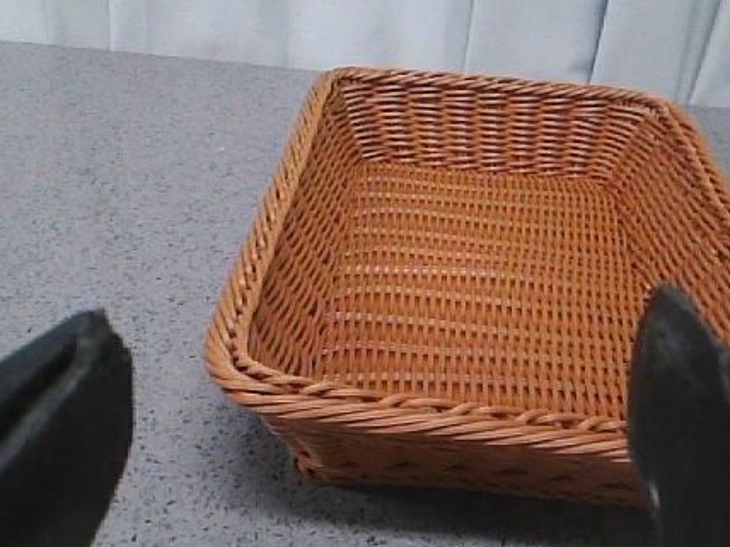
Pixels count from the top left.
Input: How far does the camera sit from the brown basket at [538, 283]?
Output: 45.2 cm
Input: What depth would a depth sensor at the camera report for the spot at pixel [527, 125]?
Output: 55.8 cm
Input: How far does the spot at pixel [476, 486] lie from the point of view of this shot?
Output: 33.4 cm
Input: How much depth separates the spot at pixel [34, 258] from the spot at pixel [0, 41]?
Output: 28.7 cm
